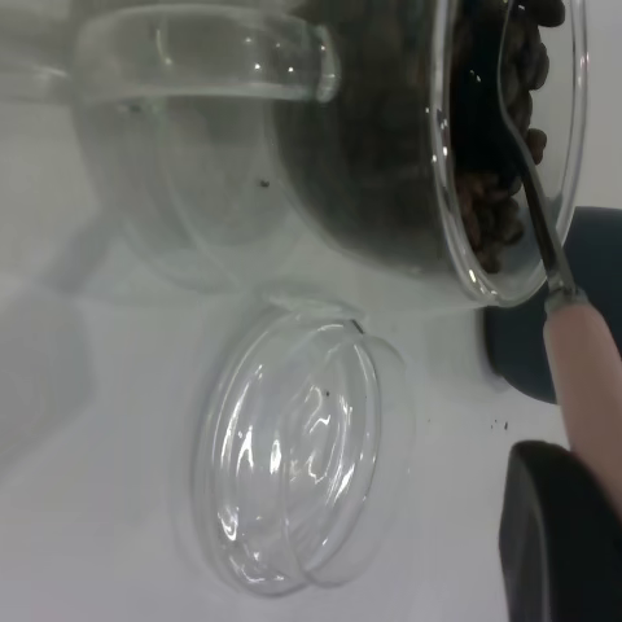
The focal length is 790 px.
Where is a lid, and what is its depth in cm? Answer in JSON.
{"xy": [307, 437], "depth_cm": 25.7}
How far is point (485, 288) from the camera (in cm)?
15.6
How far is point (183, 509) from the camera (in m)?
0.213
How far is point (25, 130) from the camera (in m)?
0.164
